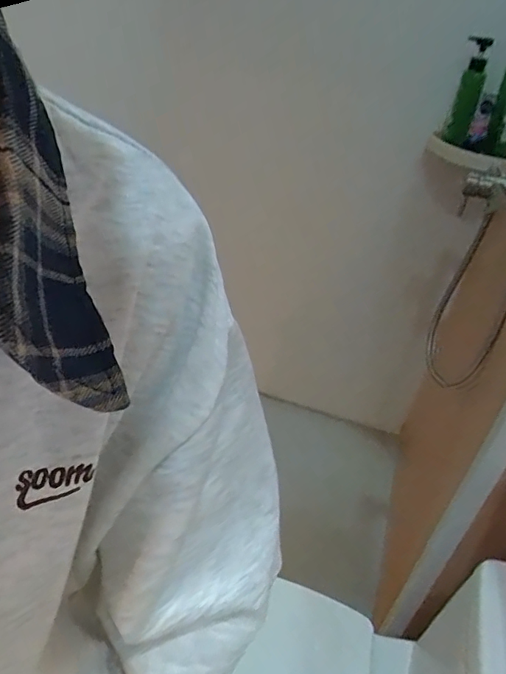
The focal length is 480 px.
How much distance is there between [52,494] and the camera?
201mm

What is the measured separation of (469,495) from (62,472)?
1.321 meters

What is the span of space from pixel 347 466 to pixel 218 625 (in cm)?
138.1

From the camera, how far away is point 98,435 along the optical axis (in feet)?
0.684

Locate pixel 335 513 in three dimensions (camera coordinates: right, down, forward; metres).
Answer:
(0.263, 0.562, 1.550)

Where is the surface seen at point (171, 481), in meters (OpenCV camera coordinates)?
(-0.042, 0.075, 0.250)

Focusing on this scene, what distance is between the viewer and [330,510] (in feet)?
5.134

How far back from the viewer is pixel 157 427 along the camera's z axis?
247mm

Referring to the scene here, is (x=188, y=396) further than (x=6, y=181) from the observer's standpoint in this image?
Yes

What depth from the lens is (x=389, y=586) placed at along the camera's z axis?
4.412ft

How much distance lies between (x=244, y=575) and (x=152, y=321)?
0.601 feet

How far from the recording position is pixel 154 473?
0.260 meters

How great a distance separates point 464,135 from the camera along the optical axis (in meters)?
1.245

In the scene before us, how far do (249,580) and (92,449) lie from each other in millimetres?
158

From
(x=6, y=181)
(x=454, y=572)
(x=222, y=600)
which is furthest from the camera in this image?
(x=454, y=572)

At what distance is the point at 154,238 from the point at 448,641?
919mm

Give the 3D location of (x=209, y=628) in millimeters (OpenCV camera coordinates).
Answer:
(-28, 190, 316)

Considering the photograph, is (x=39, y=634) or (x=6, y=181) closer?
(x=6, y=181)

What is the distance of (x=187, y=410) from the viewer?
9.55 inches

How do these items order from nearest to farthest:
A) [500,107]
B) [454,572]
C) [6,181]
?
[6,181]
[454,572]
[500,107]

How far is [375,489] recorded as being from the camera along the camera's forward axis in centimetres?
155.9

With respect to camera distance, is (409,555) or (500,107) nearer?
(500,107)

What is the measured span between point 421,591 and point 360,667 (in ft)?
1.519
